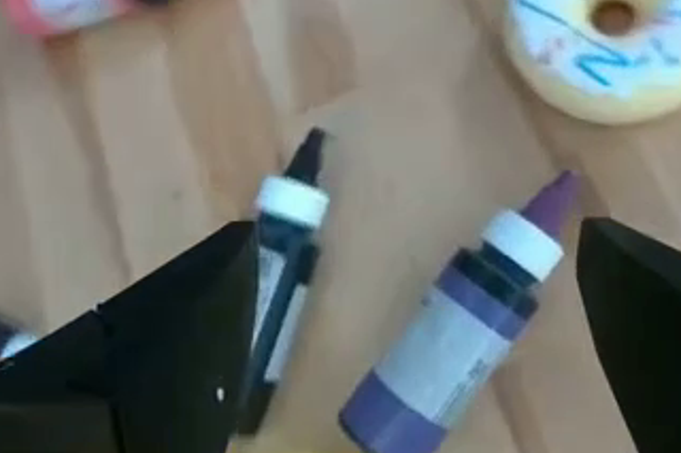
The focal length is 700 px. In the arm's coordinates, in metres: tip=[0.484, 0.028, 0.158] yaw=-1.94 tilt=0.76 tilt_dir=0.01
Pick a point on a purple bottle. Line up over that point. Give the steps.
Purple bottle: pixel (452, 337)
Spot straight below the gripper: (544, 331)
Error right in the picture ≈ -0.027 m
Error up in the picture ≈ -0.003 m
Picture right, in the arm's axes = (cos(yaw), sin(yaw)) = (cos(-1.94), sin(-1.94)) = (-0.361, -0.933)
Picture up, in the arm's axes = (-sin(yaw), cos(yaw)) = (0.933, -0.361)
Move = error right × picture right + error up × picture up = -0.027 × (-0.361, -0.933) + (-0.003) × (0.933, -0.361) = (0.007, 0.026) m
Target = tip + move = (0.484, 0.028) + (0.007, 0.026) = (0.491, 0.054) m
Length of the move = √(0.007² + 0.026²) = 0.027 m
Lined up to begin with (within 0.02 m)? 0.027 ≥ 0.02, so no
